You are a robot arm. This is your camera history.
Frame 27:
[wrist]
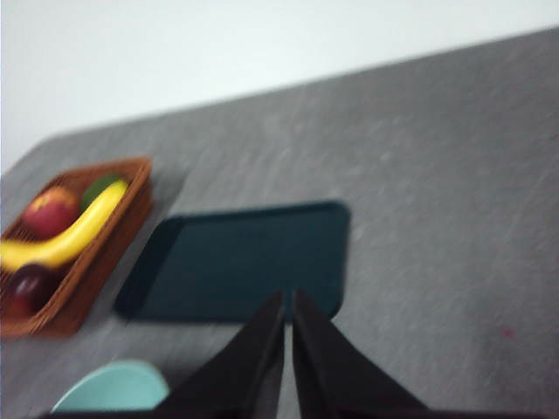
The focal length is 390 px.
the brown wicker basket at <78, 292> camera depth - 44.6 cm
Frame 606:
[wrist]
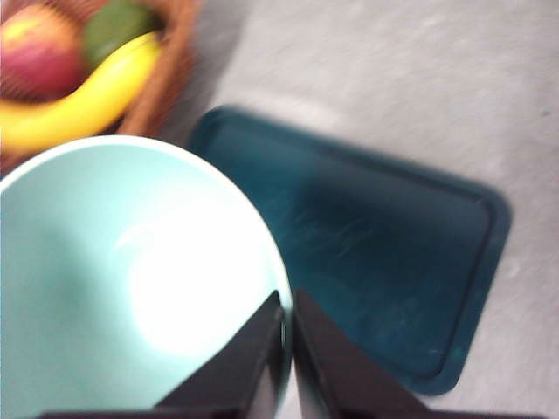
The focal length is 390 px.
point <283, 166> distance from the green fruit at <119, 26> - 17.4 cm
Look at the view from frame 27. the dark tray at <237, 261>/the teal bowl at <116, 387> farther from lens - the dark tray
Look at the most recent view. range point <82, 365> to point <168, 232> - 6.6 cm
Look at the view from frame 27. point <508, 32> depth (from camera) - 62.8 cm
